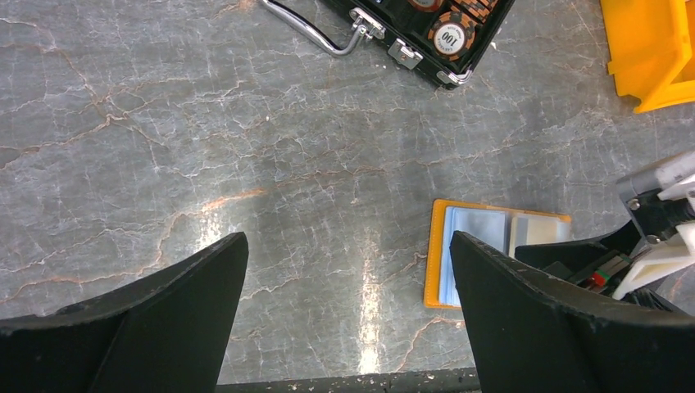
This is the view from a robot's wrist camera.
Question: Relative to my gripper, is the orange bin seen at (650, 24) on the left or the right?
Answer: right

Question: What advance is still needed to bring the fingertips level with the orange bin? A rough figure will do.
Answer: 27 cm

